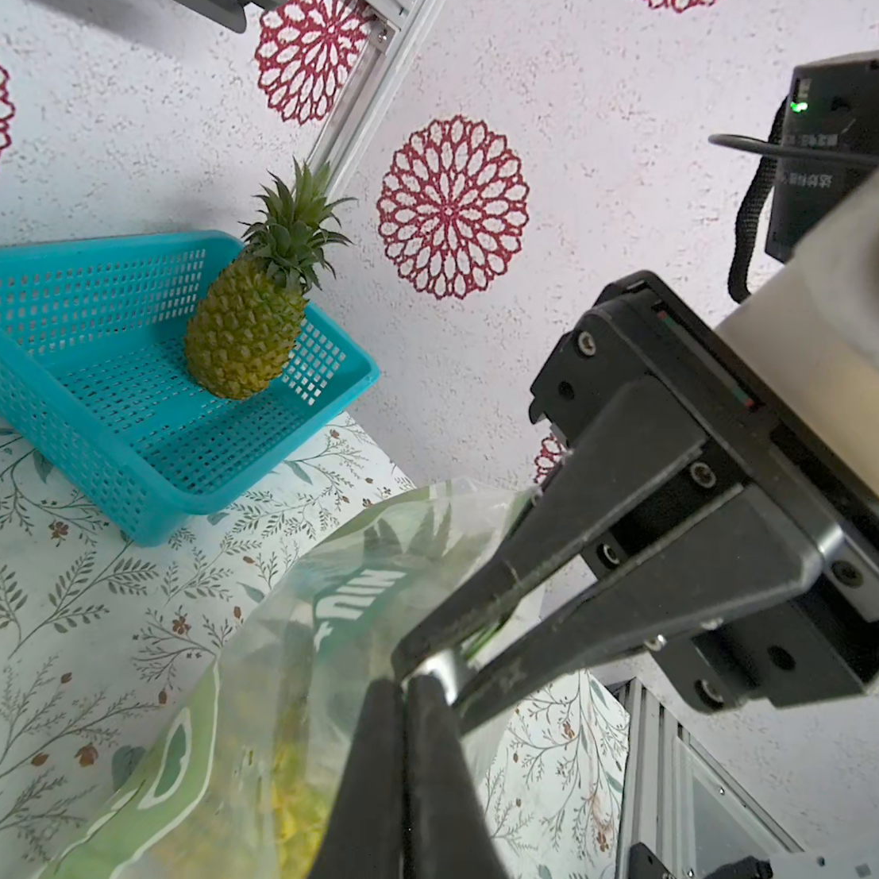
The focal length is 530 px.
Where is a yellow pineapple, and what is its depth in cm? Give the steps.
Position in the image: (244, 329)
Endpoints: (212, 392), (329, 169)
Apparent size = √((329 − 212)² + (392 − 169)²) = 252 px
Real size ≈ 26.4 cm
Depth = focal length × real size ÷ apparent size = 530 × 26.4 ÷ 252 = 55.5 cm
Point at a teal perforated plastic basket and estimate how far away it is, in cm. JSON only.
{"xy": [75, 313], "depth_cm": 51.7}
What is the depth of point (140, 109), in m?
0.485
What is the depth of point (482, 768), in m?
0.147
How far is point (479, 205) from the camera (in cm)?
66.9
